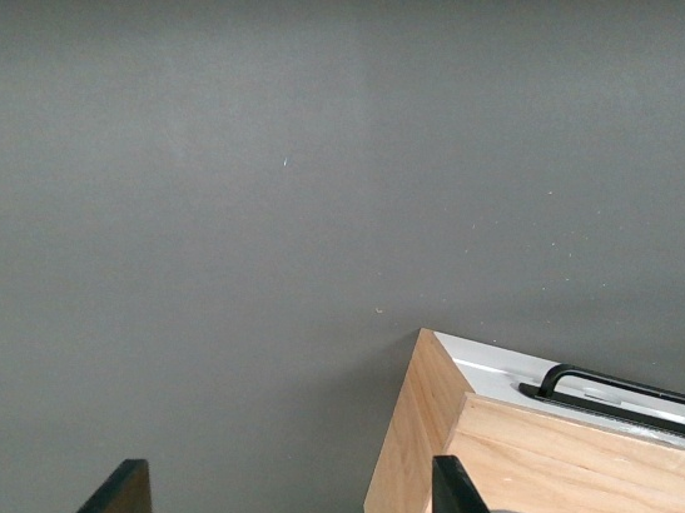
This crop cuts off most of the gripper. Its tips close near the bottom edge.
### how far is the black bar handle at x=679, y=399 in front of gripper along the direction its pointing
approximately 10.5 inches

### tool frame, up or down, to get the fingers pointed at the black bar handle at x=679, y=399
down

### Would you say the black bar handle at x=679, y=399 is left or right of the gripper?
right

